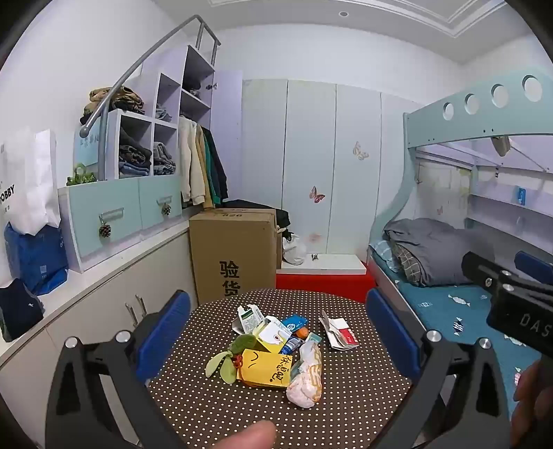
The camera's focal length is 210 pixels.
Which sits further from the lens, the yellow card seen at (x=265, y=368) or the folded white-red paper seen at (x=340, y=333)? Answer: That's the folded white-red paper.
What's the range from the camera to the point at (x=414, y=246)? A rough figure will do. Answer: The camera is 120 cm from the point at (x=414, y=246).
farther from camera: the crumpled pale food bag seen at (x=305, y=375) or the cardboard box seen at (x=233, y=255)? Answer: The cardboard box, it's more distant.
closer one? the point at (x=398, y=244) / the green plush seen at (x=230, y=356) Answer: The green plush seen at (x=230, y=356) is in front.
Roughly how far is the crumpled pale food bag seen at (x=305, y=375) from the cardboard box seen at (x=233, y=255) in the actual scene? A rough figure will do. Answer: Around 85 cm, point to point.
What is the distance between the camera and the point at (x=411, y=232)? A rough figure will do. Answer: 138 cm, roughly.
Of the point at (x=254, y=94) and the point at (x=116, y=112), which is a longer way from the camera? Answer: Looks like the point at (x=254, y=94).
